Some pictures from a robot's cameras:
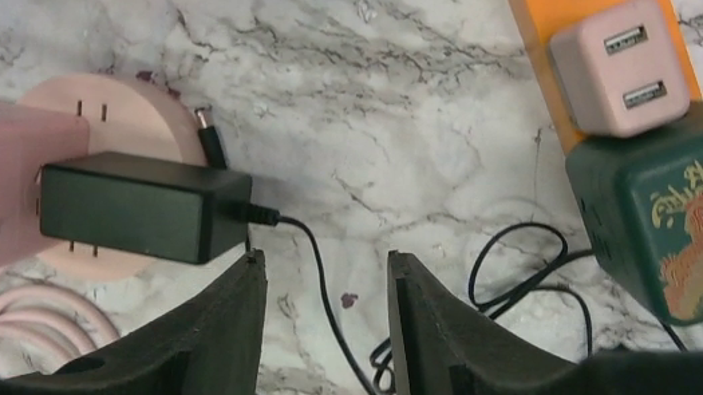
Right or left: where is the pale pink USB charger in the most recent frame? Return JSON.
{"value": "right"}
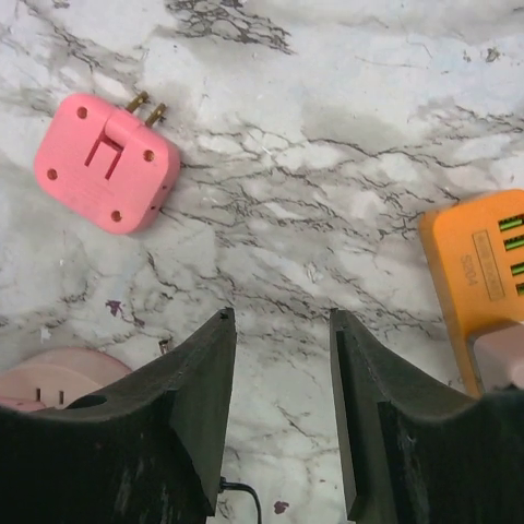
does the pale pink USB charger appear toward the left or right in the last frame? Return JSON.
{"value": "left"}
